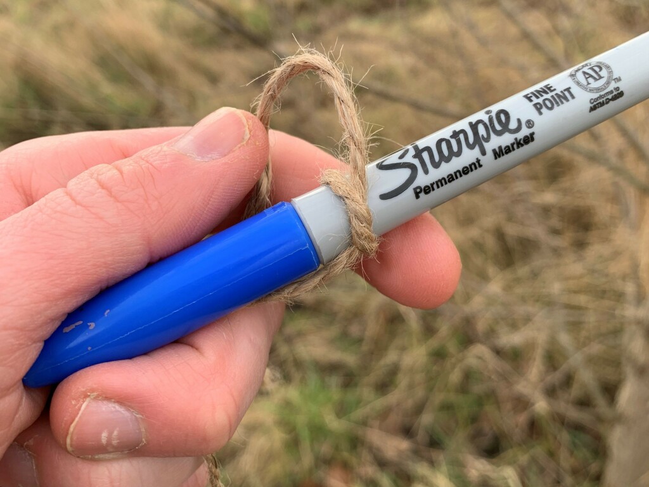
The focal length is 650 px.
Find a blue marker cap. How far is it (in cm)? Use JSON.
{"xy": [181, 293], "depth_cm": 10.3}
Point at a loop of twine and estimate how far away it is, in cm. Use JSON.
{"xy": [329, 176], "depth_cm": 11.0}
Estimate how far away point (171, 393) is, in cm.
10.8
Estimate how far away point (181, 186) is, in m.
0.110
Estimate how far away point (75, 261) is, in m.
0.102
